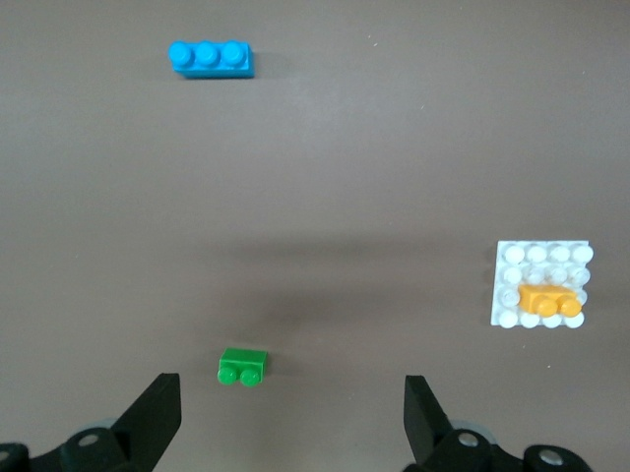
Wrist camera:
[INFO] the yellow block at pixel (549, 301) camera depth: 19.8 inches
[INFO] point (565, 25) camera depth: 19.1 inches
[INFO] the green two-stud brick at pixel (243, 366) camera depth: 21.4 inches
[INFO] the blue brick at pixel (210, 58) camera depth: 18.0 inches
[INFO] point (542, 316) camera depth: 20.0 inches
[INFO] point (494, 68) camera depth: 19.5 inches
